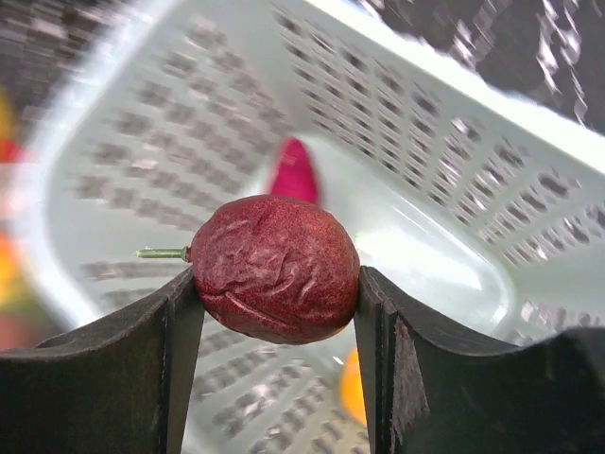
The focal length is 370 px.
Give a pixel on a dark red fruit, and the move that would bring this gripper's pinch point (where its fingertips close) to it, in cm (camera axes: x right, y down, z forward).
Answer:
[274,251], offset (-0.1, -1.0, -2.9)

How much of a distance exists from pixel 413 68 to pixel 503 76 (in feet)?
0.646

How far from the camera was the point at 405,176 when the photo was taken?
0.279 m

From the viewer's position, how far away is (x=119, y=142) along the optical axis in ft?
0.708

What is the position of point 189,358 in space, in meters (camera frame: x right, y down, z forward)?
(-0.034, 0.039, 0.112)

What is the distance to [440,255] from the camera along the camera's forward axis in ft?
0.959

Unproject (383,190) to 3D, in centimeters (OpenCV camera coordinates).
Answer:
(6.7, -3.3, 31.1)

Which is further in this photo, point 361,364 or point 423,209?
point 423,209

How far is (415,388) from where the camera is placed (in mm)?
72

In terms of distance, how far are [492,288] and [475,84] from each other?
0.181 metres

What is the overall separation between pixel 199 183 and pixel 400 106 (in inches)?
6.44

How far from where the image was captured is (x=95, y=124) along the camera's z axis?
19.9cm

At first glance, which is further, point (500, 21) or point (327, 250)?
point (500, 21)

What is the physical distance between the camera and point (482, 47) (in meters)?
0.315

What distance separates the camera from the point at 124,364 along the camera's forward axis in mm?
69

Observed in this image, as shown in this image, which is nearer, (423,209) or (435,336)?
(435,336)

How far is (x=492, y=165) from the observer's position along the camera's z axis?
7.02 inches

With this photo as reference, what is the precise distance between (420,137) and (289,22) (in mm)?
94
